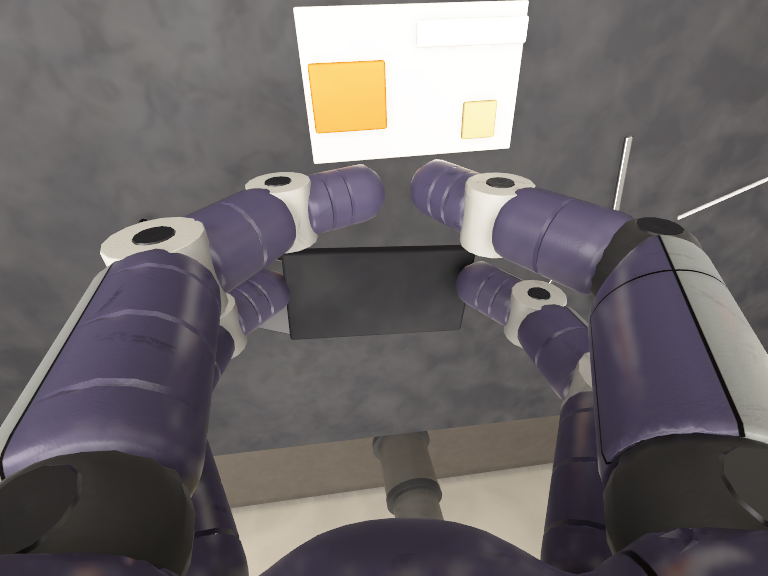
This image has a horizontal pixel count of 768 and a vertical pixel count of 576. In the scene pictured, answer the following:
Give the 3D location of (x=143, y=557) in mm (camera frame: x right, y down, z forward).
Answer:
(-32, 36, 50)

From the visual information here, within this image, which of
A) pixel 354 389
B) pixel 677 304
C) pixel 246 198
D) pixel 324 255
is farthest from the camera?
pixel 354 389

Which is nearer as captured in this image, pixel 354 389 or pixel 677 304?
pixel 677 304

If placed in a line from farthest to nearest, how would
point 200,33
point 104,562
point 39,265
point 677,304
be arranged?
point 39,265, point 200,33, point 677,304, point 104,562

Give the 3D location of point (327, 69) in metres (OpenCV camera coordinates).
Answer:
(-0.043, -0.167, 0.288)

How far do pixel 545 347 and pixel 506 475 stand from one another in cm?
228.6

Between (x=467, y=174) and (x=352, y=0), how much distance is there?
0.692 feet

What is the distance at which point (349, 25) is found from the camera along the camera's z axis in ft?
0.917

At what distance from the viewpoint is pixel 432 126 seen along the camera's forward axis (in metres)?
0.327

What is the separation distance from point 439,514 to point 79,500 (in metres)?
0.897

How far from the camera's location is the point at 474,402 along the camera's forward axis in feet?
1.752

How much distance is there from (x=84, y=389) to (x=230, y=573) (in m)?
0.067

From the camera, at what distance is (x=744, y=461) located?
0.167 ft

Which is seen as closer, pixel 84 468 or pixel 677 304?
pixel 84 468

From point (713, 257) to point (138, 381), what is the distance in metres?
0.606

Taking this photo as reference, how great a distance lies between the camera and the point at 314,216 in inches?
6.03

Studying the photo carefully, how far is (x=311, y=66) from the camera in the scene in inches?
11.24

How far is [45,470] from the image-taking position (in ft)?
0.170

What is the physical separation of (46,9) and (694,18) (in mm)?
495

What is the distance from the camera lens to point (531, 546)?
1.804 m

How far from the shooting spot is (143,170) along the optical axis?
309 millimetres

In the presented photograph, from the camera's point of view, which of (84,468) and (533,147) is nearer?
(84,468)

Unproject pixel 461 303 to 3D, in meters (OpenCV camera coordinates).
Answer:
(0.049, 0.010, 0.236)
